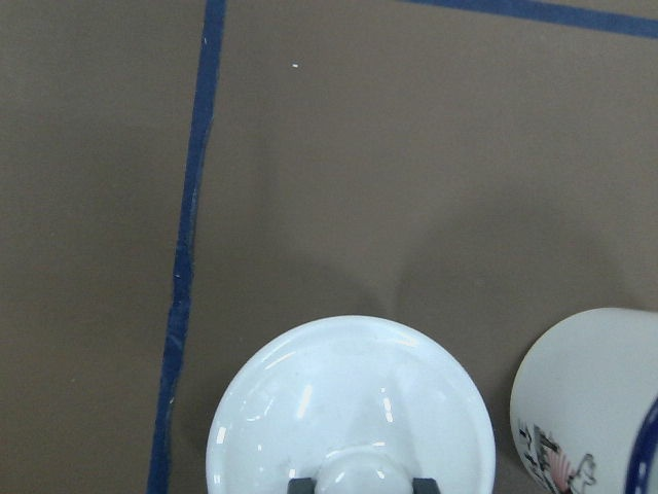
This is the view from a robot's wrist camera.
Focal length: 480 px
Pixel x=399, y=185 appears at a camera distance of 23.0 cm.
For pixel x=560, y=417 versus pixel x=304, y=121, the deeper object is pixel x=304, y=121.
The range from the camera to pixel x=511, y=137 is 23.3 cm.
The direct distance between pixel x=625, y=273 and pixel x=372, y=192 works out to 13.1 cm.
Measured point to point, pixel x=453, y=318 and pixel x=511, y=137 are 9.2 cm apart.
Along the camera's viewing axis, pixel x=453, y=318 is 22.9 cm out.
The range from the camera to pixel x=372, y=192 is 22.9 cm.
